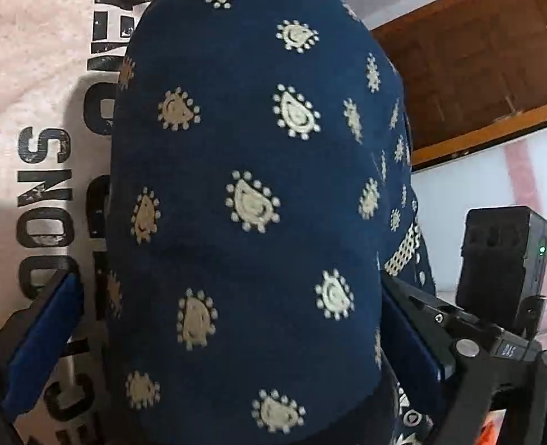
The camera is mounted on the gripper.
> I want to know how far the bed near (7, 85) is from the camera.
About 105 millimetres
> If I'm looking through this camera, how far away is the navy patterned cloth near (249, 209)?
About 72 millimetres
> What's the distance to point (235, 303) from the camera position?
About 69 millimetres
> is point (63, 220) closer than 50 millimetres to the camera
No
> Is point (286, 307) at a shallower depth than point (434, 44)?
Yes
> What distance separates point (448, 78) from the camera?
About 1614 millimetres
> what's the real distance the bed near (7, 85) to the navy patterned cloth near (249, 209)
About 123 millimetres
> please estimate depth for point (120, 205)
About 84 millimetres
